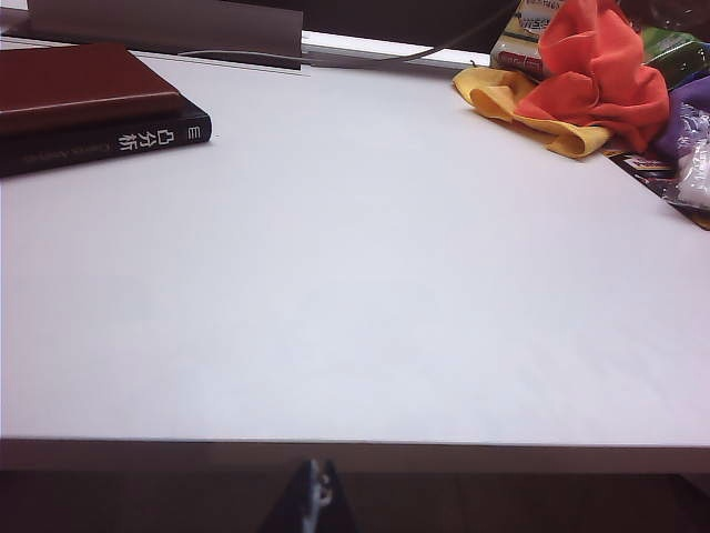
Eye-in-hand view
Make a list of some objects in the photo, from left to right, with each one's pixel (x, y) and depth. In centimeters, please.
- dark red book: [42, 89], 39.9 cm
- black book: [58, 148], 38.7 cm
- black cable: [485, 22], 76.2 cm
- yellow cloth: [494, 93], 63.3 cm
- orange cloth: [594, 58], 58.5 cm
- green snack bag: [679, 57], 60.0 cm
- purple cloth: [695, 93], 56.2 cm

